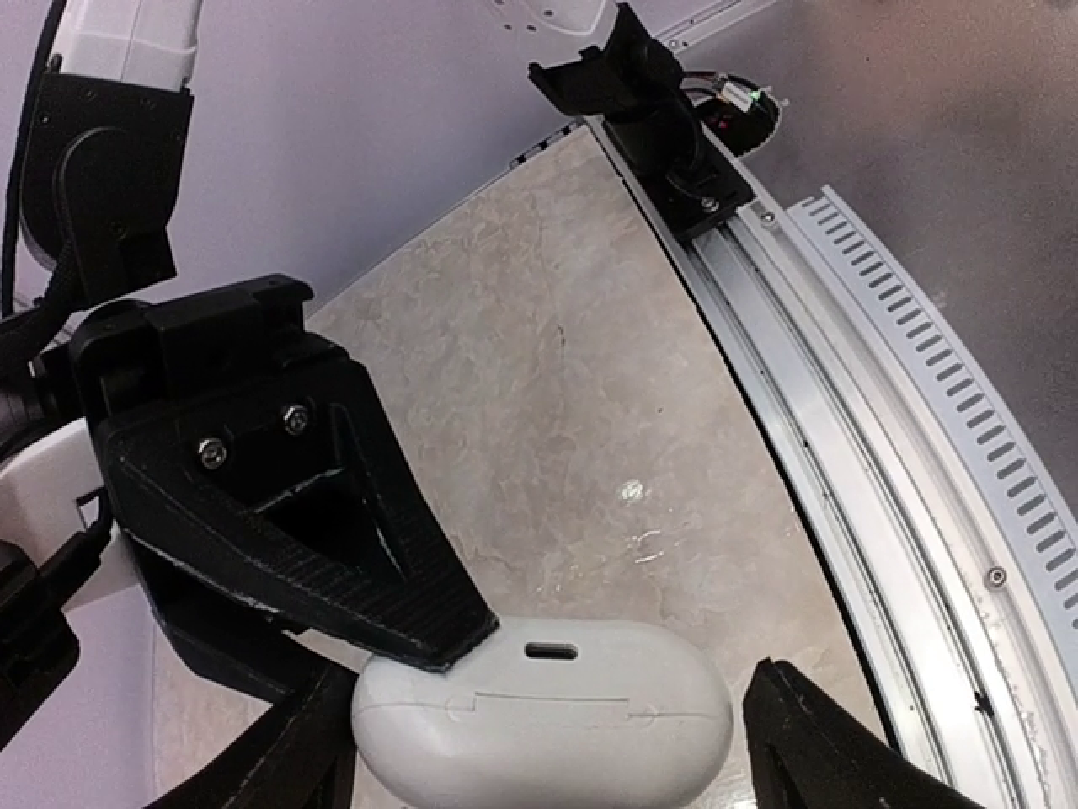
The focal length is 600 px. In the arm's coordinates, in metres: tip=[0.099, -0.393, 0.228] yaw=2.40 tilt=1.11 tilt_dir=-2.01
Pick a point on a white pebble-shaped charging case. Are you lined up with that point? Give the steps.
White pebble-shaped charging case: pixel (541, 717)
Spot straight below the gripper: (547, 699)
Gap right in the image ~ 0.005 m
Gap up in the image ~ -0.004 m
Image right, in the arm's axes = (cos(yaw), sin(yaw)) = (cos(2.40), sin(2.40)) = (-0.737, 0.675)
Image up, in the arm's axes = (-sin(yaw), cos(yaw)) = (-0.675, -0.737)
Move = gap right * image right + gap up * image up = 0.005 * (-0.737, 0.675) + (-0.004) * (-0.675, -0.737) = (-0.001, 0.006) m
Target = tip + move = (0.099, -0.393) + (-0.001, 0.006) = (0.098, -0.387) m
Length of the move = sqrt((-0.001)**2 + 0.006**2) = 0.006 m
Lined up (within 0.02 m)? 0.006 < 0.02, so yes
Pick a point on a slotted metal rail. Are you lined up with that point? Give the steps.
Slotted metal rail: pixel (878, 439)
Spot straight below the gripper: (547, 699)
Gap right in the image ~ 0.081 m
Gap up in the image ~ 0.127 m
Image right, in the arm's axes = (cos(yaw), sin(yaw)) = (cos(2.40), sin(2.40)) = (-0.737, 0.675)
Image up, in the arm's axes = (-sin(yaw), cos(yaw)) = (-0.675, -0.737)
Move = gap right * image right + gap up * image up = 0.081 * (-0.737, 0.675) + 0.127 * (-0.675, -0.737) = (-0.145, -0.039) m
Target = tip + move = (0.099, -0.393) + (-0.145, -0.039) = (-0.046, -0.432) m
Length of the move = sqrt((-0.145)**2 + (-0.039)**2) = 0.150 m
Lined up (within 0.02 m)? 0.150 >= 0.02, so no
